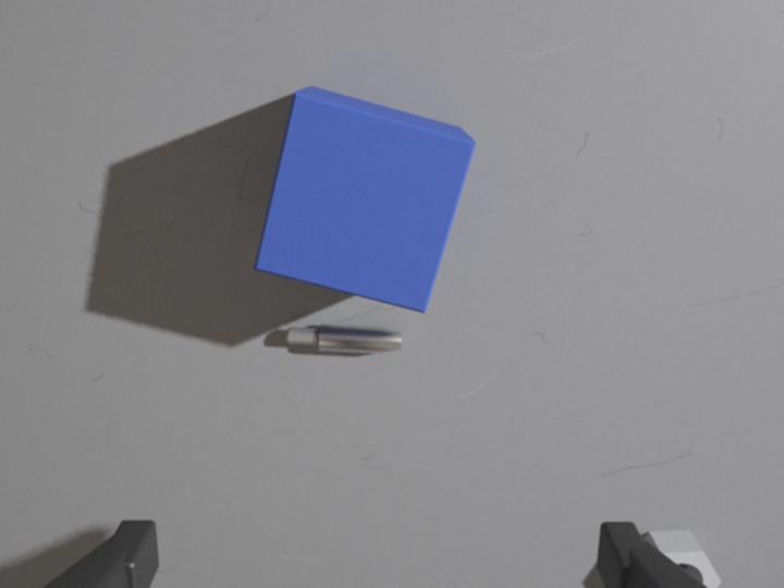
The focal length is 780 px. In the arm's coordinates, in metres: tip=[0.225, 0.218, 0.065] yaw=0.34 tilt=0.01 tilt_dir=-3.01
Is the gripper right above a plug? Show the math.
Plug: pixel (347, 338)
Where the gripper would land: (382, 354)
Error right in the picture ≈ -0.012 m
Error up in the picture ≈ 0.009 m
Picture right, in the arm's axes = (cos(yaw), sin(yaw)) = (cos(0.34), sin(0.34)) = (0.943, 0.333)
Picture up, in the arm's axes = (-sin(yaw), cos(yaw)) = (-0.333, 0.943)
Move = error right × picture right + error up × picture up = -0.012 × (0.943, 0.333) + 0.009 × (-0.333, 0.943) = (-0.014, 0.004) m
Target = tip + move = (0.225, 0.218) + (-0.014, 0.004) = (0.211, 0.222) m
Distance to move = √((-0.014)² + 0.004²) = 0.015 m
Lined up (within 0.02 m)? 0.015 < 0.02, so yes
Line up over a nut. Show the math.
Nut: pixel (685, 552)
Where the gripper would land: (382, 354)
Error right in the picture ≈ 0.108 m
Error up in the picture ≈ -0.068 m
Picture right, in the arm's axes = (cos(yaw), sin(yaw)) = (cos(0.34), sin(0.34)) = (0.943, 0.333)
Picture up, in the arm's axes = (-sin(yaw), cos(yaw)) = (-0.333, 0.943)
Move = error right × picture right + error up × picture up = 0.108 × (0.943, 0.333) + (-0.068) × (-0.333, 0.943) = (0.124, -0.028) m
Target = tip + move = (0.225, 0.218) + (0.124, -0.028) = (0.349, 0.190) m
Distance to move = √(0.124² + (-0.028)²) = 0.127 m
Lined up to begin with (within 0.02 m)? 0.127 ≥ 0.02, so no
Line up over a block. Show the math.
Block: pixel (363, 198)
Where the gripper would land: (382, 354)
Error right in the picture ≈ -0.006 m
Error up in the picture ≈ 0.062 m
Picture right, in the arm's axes = (cos(yaw), sin(yaw)) = (cos(0.34), sin(0.34)) = (0.943, 0.333)
Picture up, in the arm's axes = (-sin(yaw), cos(yaw)) = (-0.333, 0.943)
Move = error right × picture right + error up × picture up = -0.006 × (0.943, 0.333) + 0.062 × (-0.333, 0.943) = (-0.026, 0.056) m
Target = tip + move = (0.225, 0.218) + (-0.026, 0.056) = (0.199, 0.274) m
Distance to move = √((-0.026)² + 0.056²) = 0.062 m
Lined up to begin with (within 0.02 m)? 0.062 ≥ 0.02, so no
